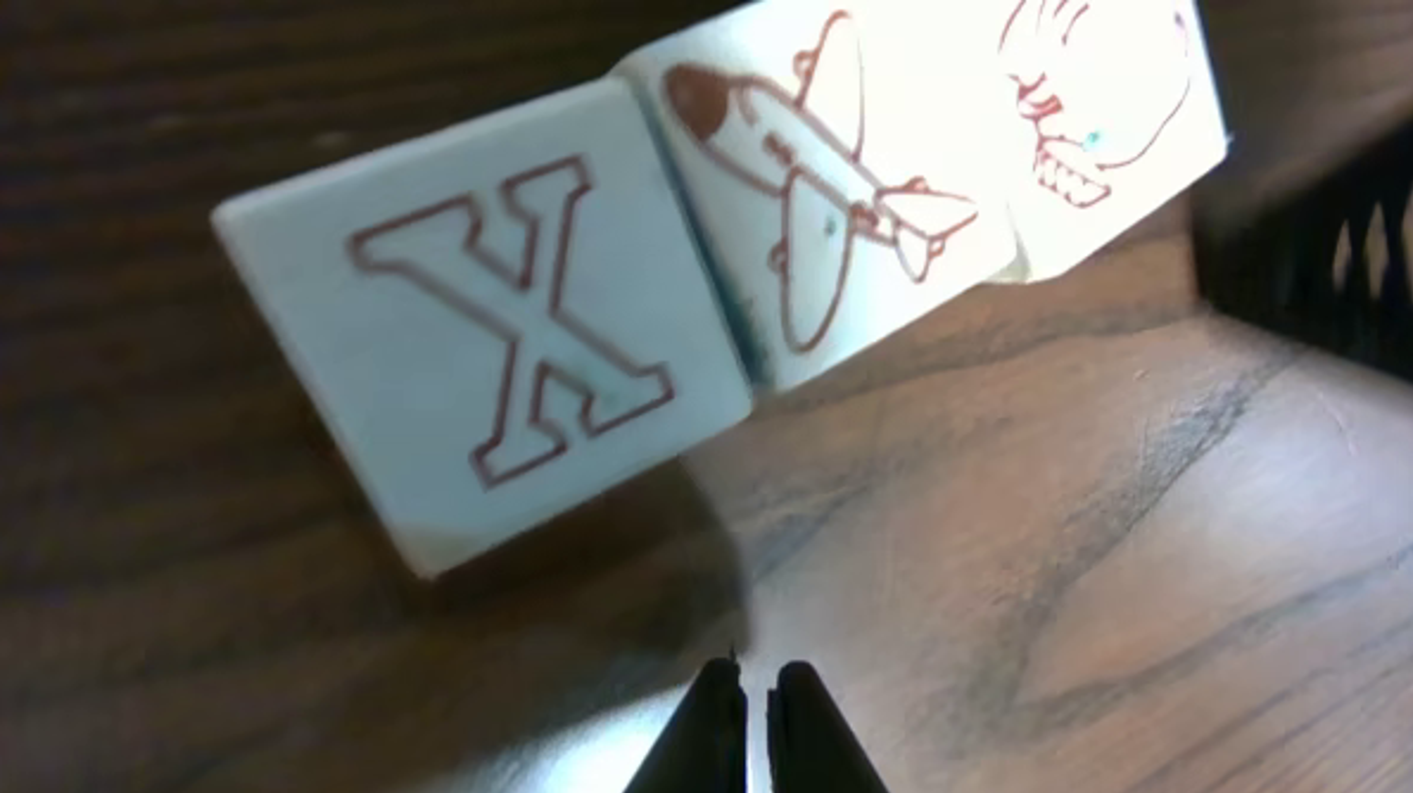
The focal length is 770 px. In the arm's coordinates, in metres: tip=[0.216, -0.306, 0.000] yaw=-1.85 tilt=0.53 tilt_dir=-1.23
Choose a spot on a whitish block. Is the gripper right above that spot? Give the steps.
Whitish block: at (471, 264)
Going straight down, the gripper lands at: (724, 673)
Offset right in the image: about -0.031 m
Offset up in the image: about 0.051 m
Image right, in the arm's axes = (cos(yaw), sin(yaw)) = (cos(-1.85), sin(-1.85)) = (-0.276, -0.961)
Image up, in the arm's axes = (-sin(yaw), cos(yaw)) = (0.961, -0.276)
Move = offset right * image right + offset up * image up = -0.031 * (-0.276, -0.961) + 0.051 * (0.961, -0.276) = (0.058, 0.016) m
Target = tip + move = (0.216, -0.306) + (0.058, 0.016) = (0.274, -0.290) m
Distance to move = sqrt(0.058^2 + 0.016^2) = 0.060 m
Lined up (within 0.02 m)? 0.060 >= 0.02, so no
